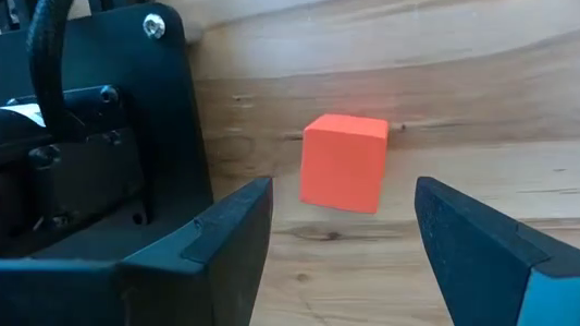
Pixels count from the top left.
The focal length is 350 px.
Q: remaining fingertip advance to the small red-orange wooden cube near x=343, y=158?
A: approximately 2.0 cm
